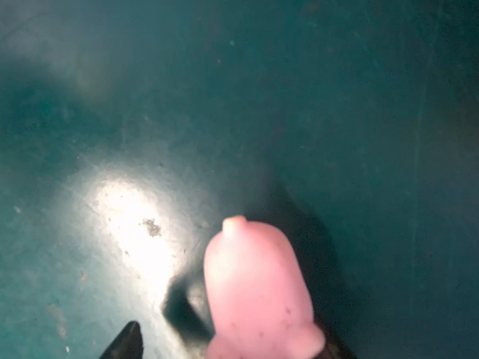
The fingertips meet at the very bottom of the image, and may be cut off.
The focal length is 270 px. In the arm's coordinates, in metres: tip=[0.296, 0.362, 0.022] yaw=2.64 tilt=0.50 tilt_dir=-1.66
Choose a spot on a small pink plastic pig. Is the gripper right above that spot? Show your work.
Small pink plastic pig: at (268, 338)
Going straight down, the gripper lands at: (215, 335)
Gap right in the image ≈ 0.018 m
Gap up in the image ≈ 0.007 m
Image right, in the arm's axes = (cos(yaw), sin(yaw)) = (cos(2.64), sin(2.64)) = (-0.877, 0.481)
Image up, in the arm's axes = (-sin(yaw), cos(yaw)) = (-0.481, -0.877)
Move = gap right × image right + gap up × image up = 0.018 × (-0.877, 0.481) + 0.007 × (-0.481, -0.877) = (-0.019, 0.003) m
New position = tip + move = (0.296, 0.362) + (-0.019, 0.003) = (0.277, 0.365) m
Length of the move = √((-0.019)² + 0.003²) = 0.019 m
Lined up (within 0.02 m)? 0.019 < 0.02, so yes
